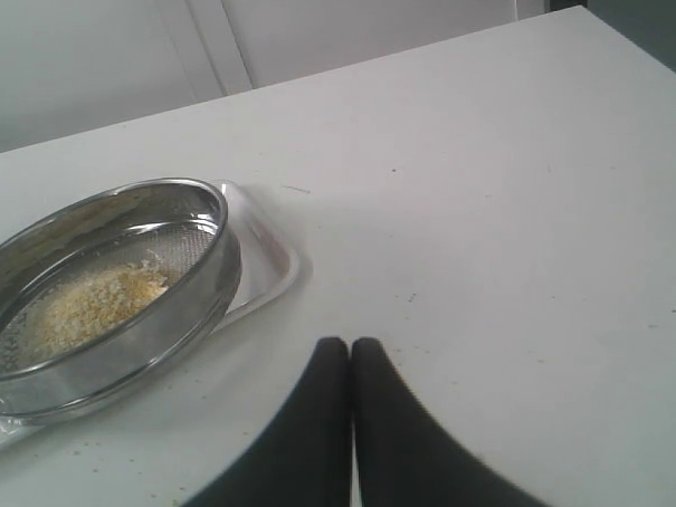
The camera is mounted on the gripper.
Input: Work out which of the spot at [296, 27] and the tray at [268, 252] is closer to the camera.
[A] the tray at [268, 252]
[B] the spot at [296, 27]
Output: [A] the tray at [268, 252]
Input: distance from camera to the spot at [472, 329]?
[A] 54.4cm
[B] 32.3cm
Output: [B] 32.3cm
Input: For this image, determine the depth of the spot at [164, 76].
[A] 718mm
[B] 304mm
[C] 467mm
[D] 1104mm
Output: [D] 1104mm
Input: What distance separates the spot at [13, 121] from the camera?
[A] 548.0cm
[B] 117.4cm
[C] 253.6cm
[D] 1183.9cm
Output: [B] 117.4cm
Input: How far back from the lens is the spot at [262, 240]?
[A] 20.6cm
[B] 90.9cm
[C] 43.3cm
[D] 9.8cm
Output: [C] 43.3cm
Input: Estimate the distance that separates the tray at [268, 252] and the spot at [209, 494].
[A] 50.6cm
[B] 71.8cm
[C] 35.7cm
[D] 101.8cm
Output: [C] 35.7cm
